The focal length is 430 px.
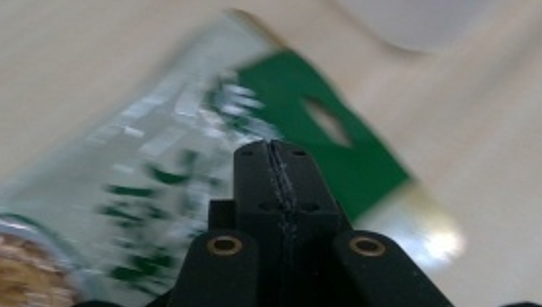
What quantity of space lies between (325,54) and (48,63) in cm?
11.9

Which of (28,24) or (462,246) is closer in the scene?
(462,246)

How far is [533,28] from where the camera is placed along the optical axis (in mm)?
194

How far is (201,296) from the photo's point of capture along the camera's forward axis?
6.0 centimetres

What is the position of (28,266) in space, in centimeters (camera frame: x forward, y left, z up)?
(12.9, 7.7, -3.6)

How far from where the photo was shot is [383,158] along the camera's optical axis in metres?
0.17

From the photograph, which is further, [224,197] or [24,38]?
[24,38]

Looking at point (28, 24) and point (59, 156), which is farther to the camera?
point (28, 24)

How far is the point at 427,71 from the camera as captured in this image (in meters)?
0.18

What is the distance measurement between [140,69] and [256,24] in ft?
0.18

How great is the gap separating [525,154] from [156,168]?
0.14 m

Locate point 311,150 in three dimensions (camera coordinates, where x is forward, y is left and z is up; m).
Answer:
(0.162, -0.015, 0.001)

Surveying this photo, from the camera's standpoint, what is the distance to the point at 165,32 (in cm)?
18.4

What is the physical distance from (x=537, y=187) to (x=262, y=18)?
0.13 meters

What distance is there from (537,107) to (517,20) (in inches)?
1.66

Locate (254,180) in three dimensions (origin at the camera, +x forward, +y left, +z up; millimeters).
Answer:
(89, 4, -6)

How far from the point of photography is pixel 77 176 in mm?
154

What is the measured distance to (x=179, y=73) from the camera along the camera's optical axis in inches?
6.96

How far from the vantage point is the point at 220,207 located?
0.298 feet

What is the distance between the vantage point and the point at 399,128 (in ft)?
0.57

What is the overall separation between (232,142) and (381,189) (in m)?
0.06
